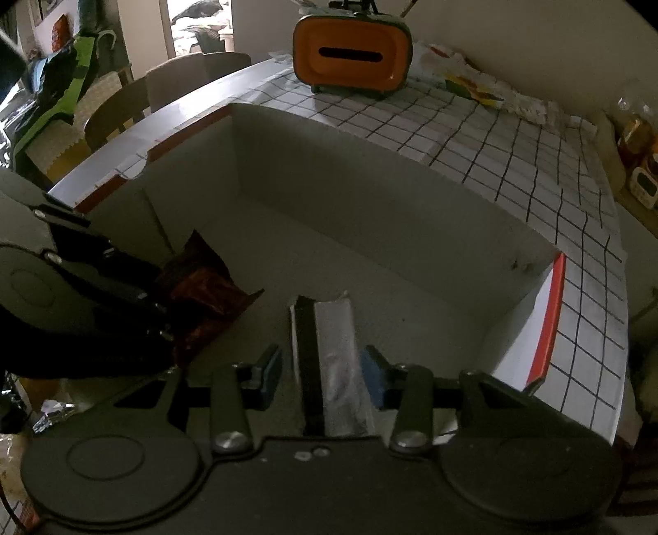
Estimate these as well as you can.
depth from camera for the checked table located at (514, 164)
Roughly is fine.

37 centimeters

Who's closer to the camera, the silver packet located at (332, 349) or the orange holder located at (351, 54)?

the silver packet

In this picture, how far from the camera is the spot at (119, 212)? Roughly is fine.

18 centimeters

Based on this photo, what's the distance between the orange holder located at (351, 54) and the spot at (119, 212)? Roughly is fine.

42 centimeters

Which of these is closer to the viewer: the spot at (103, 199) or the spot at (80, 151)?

the spot at (103, 199)

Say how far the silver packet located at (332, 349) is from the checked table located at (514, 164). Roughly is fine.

39 centimeters

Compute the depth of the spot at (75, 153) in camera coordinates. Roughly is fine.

123 centimeters

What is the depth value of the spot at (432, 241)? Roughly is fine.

21 centimeters

